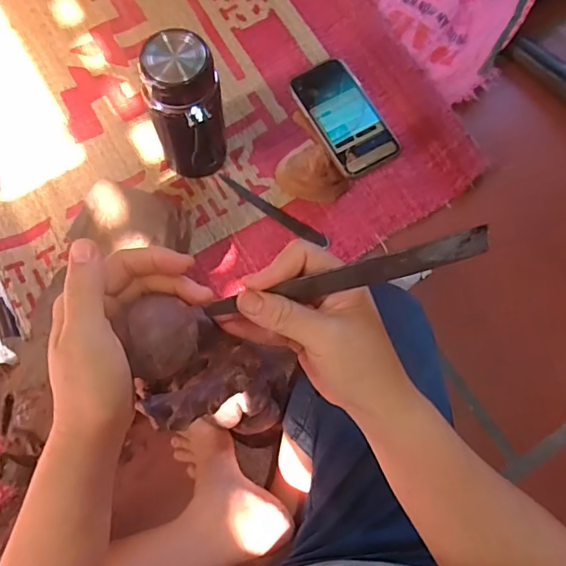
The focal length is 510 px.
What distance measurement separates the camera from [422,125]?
78.5 cm

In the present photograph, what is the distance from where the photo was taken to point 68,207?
74.2 centimetres

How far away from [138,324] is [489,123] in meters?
0.711

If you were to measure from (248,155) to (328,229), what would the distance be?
17.1cm

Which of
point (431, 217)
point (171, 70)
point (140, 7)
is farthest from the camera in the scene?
point (140, 7)

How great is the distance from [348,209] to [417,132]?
165 mm

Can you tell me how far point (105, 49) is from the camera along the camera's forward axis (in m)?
0.817

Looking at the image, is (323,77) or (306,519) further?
(323,77)

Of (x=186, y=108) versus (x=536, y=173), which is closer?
(x=186, y=108)

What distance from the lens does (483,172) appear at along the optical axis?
765 millimetres

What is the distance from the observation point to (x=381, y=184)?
772 mm

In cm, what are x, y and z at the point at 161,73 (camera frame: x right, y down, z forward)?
(-14.2, -24.4, 58.4)

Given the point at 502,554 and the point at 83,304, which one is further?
the point at 502,554

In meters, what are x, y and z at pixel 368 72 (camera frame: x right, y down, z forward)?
(0.137, -0.340, 0.820)

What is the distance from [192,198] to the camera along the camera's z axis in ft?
2.495

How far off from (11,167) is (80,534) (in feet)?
2.080

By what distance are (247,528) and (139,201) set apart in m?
0.406

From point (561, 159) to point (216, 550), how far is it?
73.4 centimetres

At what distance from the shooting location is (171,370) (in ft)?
0.977

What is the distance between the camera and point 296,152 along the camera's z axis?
751mm

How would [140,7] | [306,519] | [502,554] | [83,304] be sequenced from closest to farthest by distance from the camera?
[83,304] < [502,554] < [306,519] < [140,7]

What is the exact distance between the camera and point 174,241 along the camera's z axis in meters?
0.647

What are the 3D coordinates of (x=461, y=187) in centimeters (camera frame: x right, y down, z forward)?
(26.5, -14.3, 76.4)
